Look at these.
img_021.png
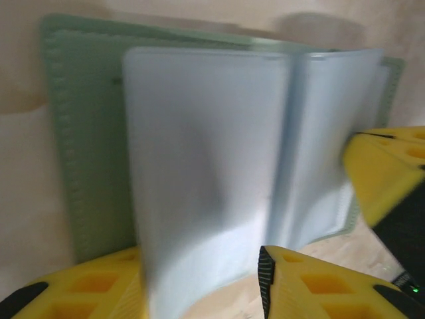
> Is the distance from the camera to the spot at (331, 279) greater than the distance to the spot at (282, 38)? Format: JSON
{"value": false}
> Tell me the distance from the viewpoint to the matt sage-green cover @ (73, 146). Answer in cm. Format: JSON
{"value_cm": 6.9}
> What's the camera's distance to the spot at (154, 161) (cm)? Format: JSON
{"value_cm": 7.7}
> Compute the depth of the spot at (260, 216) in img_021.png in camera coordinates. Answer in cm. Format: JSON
{"value_cm": 11.3}
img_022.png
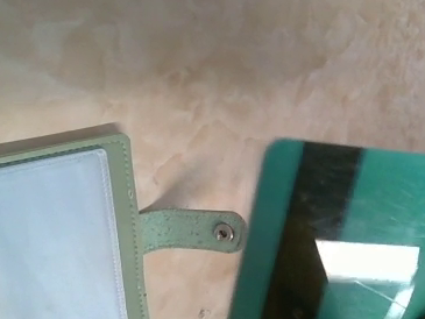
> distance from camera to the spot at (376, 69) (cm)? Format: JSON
{"value_cm": 40.6}
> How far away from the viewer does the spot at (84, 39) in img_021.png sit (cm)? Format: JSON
{"value_cm": 6.3}
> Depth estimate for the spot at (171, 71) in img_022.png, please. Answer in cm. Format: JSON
{"value_cm": 23.2}
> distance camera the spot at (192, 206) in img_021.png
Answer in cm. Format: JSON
{"value_cm": 9.0}
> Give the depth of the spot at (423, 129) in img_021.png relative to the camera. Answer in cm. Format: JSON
{"value_cm": 12.3}
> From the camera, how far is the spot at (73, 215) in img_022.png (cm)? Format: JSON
{"value_cm": 19.5}
